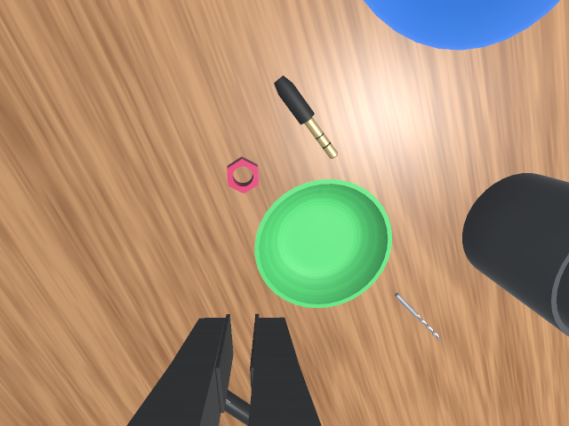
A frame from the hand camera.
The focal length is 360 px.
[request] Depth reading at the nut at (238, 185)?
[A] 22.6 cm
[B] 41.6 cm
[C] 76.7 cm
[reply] A
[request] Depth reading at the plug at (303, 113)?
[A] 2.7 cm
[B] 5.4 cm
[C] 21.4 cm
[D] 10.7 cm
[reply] C
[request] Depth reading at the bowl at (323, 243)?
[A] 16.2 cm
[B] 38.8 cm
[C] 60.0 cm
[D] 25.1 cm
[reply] D
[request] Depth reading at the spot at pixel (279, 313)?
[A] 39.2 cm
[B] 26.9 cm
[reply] B
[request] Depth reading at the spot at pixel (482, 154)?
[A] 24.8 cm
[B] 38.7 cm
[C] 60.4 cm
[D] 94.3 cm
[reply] A
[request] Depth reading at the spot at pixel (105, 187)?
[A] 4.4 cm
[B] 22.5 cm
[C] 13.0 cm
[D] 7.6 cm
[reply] B
